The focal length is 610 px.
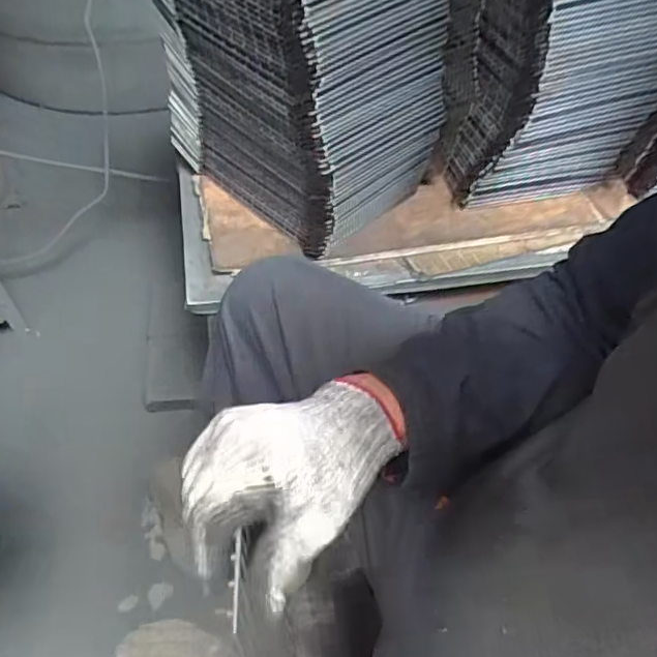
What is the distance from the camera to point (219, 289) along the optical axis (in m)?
0.72

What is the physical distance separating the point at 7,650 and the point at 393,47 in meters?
0.91

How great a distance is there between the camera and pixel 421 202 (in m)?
0.81

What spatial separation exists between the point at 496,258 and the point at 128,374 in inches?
33.67

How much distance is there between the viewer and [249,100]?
65.5 cm

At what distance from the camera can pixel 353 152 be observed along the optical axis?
2.151 ft

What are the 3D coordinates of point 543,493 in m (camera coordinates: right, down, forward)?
(0.113, 0.089, 0.329)

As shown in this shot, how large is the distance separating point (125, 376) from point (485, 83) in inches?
36.26

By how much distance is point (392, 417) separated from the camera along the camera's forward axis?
1.274ft

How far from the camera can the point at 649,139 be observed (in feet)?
2.59

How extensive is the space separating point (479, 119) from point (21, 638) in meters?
0.94

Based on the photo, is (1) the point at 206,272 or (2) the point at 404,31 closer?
(2) the point at 404,31

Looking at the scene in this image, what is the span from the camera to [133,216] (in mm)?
1453

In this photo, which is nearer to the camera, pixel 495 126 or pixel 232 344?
pixel 232 344

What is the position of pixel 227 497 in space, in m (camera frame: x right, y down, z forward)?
(-0.056, 0.092, 0.319)

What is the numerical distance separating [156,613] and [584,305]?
809 mm

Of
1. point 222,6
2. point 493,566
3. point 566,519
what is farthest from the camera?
point 222,6

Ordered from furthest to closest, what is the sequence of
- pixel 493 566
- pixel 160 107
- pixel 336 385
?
1. pixel 160 107
2. pixel 336 385
3. pixel 493 566

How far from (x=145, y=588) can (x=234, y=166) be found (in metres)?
0.67

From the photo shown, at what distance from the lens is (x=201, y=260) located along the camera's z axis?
73.5cm

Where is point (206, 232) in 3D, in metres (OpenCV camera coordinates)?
(-0.156, -0.118, 0.757)

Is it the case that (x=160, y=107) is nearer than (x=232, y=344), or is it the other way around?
(x=232, y=344)

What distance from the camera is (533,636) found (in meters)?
0.29
